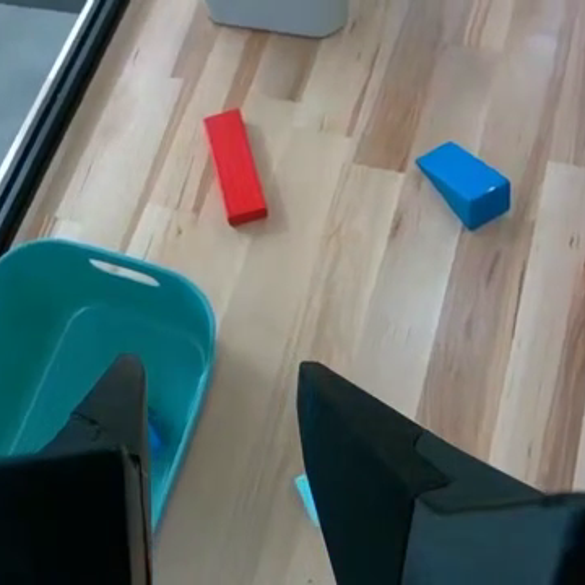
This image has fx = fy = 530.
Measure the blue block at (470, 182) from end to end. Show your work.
Real size ≈ 6.3 cm
Endpoints: (442, 146), (497, 217)
Apparent size = √((497 - 442)² + (217 - 146)²) = 90 px
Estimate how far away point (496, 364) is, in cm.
32.1
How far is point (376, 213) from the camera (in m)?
0.37
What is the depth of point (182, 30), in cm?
45.9
